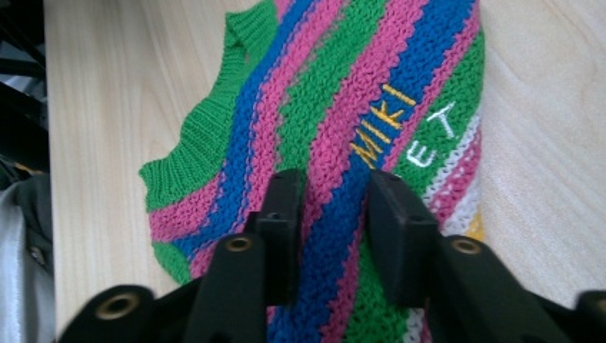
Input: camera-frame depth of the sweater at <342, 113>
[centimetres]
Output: 10.4 cm from the camera.
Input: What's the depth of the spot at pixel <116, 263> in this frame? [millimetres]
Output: I'd estimate 146 mm.
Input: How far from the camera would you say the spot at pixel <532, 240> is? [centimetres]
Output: 10.4 cm or so.
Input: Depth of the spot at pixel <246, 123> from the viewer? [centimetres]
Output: Around 11.9 cm.
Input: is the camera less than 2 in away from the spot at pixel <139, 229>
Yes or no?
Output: no
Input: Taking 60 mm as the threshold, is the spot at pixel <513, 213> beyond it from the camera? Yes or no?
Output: yes
